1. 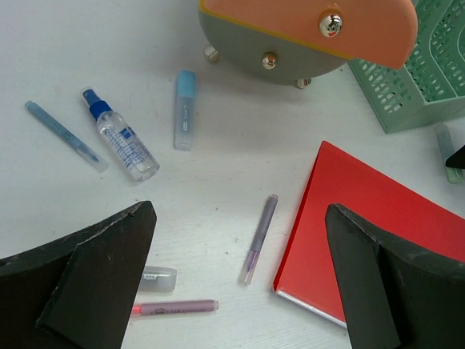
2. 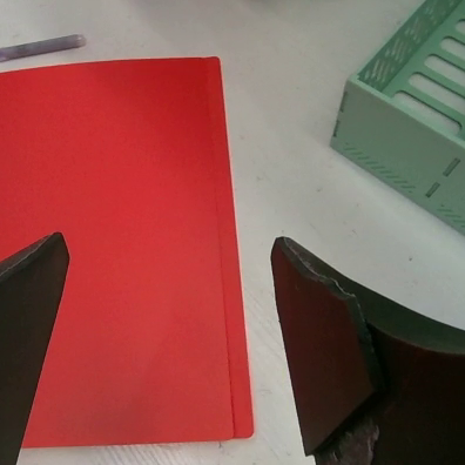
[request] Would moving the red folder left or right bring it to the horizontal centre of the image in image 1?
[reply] left
